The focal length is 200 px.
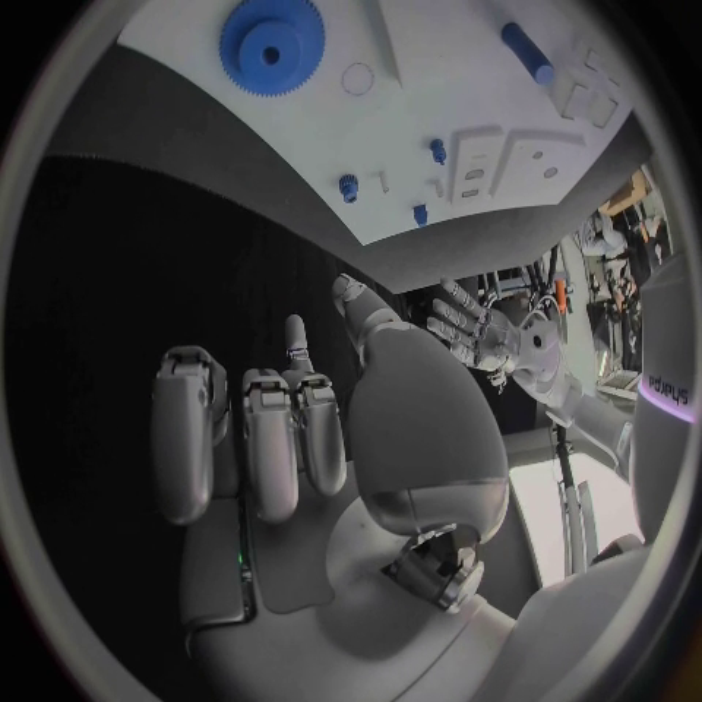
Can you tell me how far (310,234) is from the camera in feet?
0.967

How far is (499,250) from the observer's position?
16.55 inches

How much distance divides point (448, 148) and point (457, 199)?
88mm

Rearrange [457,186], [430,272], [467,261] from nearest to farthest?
[457,186] < [467,261] < [430,272]

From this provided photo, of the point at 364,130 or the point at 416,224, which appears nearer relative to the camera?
the point at 364,130

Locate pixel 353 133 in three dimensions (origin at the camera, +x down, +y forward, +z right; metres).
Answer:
(-0.154, 0.134, 0.006)

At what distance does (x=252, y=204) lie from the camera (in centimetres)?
19.6

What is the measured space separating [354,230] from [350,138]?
162mm

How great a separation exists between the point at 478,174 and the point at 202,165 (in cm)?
29.8

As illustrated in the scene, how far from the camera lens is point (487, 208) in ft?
0.794

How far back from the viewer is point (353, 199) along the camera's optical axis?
0.642ft

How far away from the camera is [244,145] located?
0.399 ft

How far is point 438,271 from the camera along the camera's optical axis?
0.573m

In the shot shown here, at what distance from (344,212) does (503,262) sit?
59.4 cm

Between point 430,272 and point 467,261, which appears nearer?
point 467,261

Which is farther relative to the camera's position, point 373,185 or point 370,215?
point 370,215

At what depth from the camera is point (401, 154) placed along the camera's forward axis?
0.159 meters

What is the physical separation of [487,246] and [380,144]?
41.4 cm

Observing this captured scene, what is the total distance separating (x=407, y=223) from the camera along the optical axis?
0.292 m

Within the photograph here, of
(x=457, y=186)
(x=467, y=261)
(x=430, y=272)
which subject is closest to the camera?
(x=457, y=186)

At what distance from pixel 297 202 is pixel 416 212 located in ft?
0.547

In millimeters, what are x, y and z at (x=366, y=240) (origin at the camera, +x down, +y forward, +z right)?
(-161, 336, 37)

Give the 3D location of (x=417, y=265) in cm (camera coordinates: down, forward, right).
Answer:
(-19.0, 51.0, 20.0)
